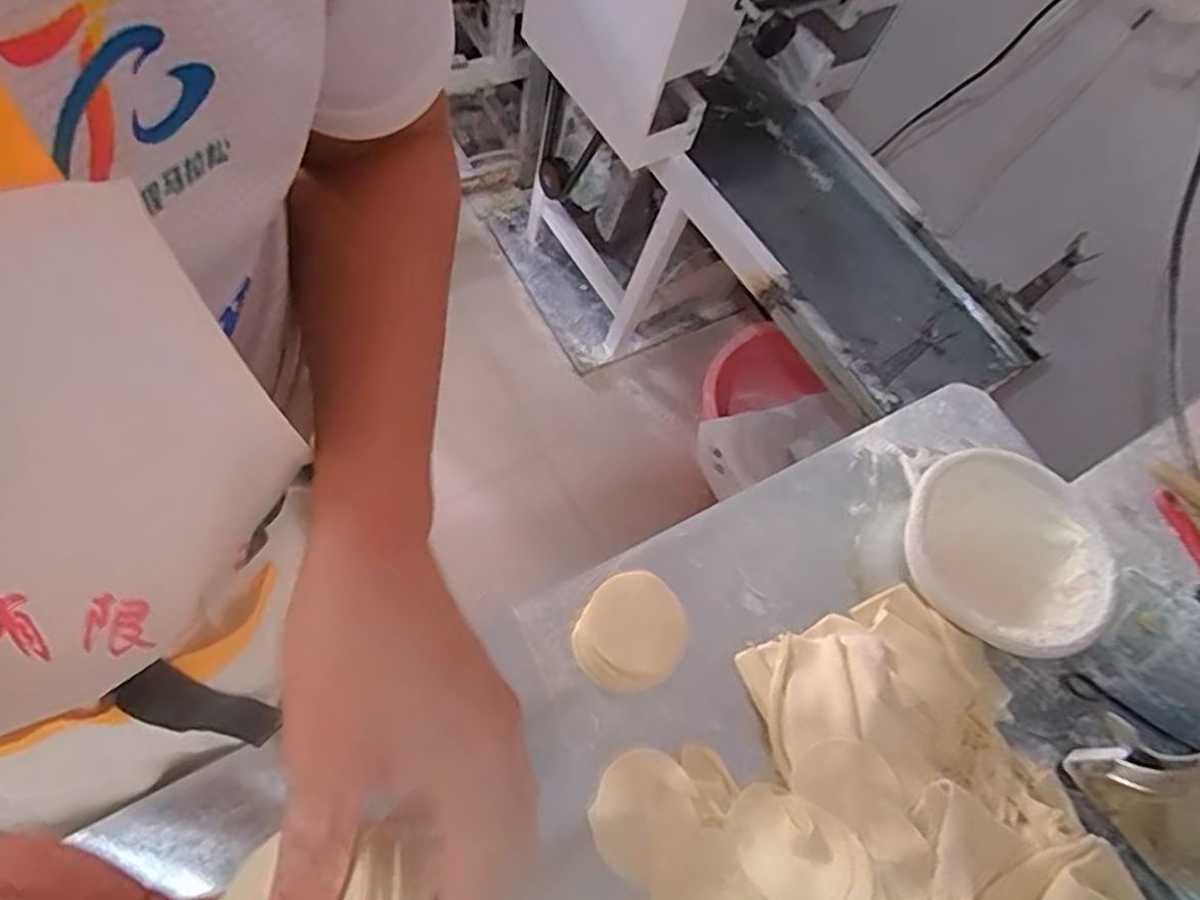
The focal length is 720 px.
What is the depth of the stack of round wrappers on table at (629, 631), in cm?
62.5
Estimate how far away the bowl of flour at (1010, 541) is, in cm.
68.5
